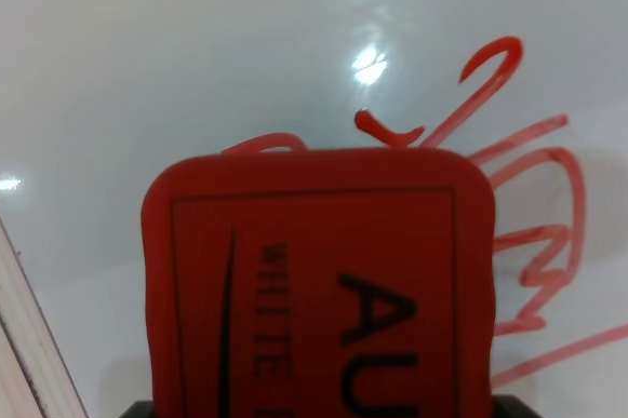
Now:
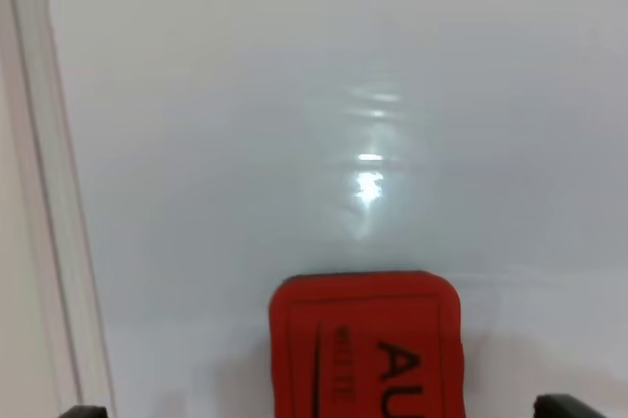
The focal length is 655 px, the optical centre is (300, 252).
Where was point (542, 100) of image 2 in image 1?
out of view
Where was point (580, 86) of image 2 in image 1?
out of view
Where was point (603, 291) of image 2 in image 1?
out of view
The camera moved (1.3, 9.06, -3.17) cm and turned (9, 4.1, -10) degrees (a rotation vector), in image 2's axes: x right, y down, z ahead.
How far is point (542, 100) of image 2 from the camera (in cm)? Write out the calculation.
Match in image 1: out of view, so can't triangulate
Depth: about 18.6 cm
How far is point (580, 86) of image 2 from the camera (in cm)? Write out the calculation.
Match in image 1: out of view, so can't triangulate
Depth: about 18.6 cm
